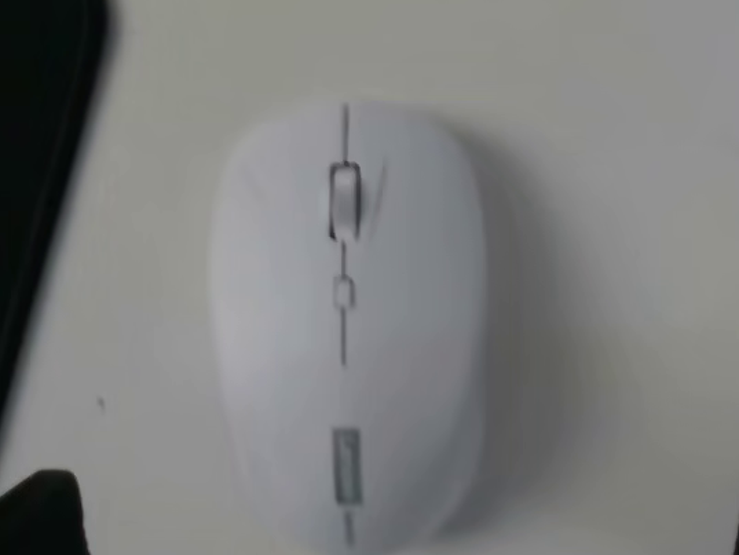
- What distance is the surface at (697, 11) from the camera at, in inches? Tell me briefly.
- From the viewpoint of this photo, the surface at (697, 11) is 8 in away.
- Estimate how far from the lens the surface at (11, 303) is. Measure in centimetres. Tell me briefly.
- Seen from the camera, the surface at (11, 303) lies at a depth of 23 cm.
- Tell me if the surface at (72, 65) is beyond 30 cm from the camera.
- no
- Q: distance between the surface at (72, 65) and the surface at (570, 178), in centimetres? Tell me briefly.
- The estimated distance from the surface at (570, 178) to the surface at (72, 65) is 13 cm.
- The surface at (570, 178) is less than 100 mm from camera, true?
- no
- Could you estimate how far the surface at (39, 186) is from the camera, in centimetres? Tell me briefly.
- The surface at (39, 186) has a depth from the camera of 22 cm.
